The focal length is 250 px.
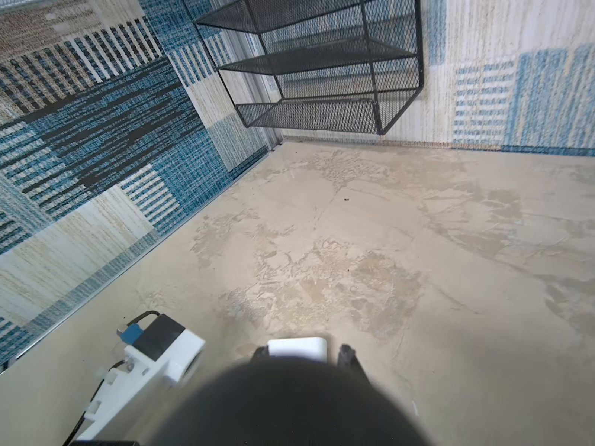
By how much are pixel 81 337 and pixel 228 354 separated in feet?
0.817

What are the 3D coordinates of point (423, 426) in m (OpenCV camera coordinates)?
(0.085, 0.129, 0.170)

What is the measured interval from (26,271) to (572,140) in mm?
826

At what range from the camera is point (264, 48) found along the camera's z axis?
1.694 ft

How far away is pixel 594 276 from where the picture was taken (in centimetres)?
19.6

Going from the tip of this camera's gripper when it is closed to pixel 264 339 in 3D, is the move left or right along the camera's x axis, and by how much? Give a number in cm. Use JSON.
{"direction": "left", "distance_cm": 3.4}

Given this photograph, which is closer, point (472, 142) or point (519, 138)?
point (519, 138)

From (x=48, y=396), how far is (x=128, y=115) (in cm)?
41.7

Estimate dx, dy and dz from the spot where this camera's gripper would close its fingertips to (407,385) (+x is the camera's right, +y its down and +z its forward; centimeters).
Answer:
(8.2, 6.5, 9.4)

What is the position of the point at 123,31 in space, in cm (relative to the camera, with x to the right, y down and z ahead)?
(-30.5, -31.4, 44.3)

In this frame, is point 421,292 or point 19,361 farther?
point 19,361

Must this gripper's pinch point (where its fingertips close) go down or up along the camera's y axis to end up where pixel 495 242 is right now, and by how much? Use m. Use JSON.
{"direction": "up", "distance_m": 0.032}

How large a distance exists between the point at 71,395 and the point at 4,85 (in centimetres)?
41.3

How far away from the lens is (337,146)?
511mm

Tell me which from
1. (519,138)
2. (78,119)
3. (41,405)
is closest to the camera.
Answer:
(41,405)

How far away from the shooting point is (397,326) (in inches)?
8.70

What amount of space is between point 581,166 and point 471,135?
13.4 cm

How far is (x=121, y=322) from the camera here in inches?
13.81

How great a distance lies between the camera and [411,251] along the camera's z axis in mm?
271

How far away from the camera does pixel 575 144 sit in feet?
1.003

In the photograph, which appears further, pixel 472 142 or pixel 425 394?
pixel 472 142

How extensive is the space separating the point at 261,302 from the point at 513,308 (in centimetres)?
23.7

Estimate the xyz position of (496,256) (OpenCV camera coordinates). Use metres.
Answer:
(0.189, 0.029, 0.234)

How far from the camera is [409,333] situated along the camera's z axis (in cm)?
21.4

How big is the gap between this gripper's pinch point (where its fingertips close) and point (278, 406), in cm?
2.9

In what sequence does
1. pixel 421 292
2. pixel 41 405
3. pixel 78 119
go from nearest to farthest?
pixel 421 292
pixel 41 405
pixel 78 119

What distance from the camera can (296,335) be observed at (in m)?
0.248
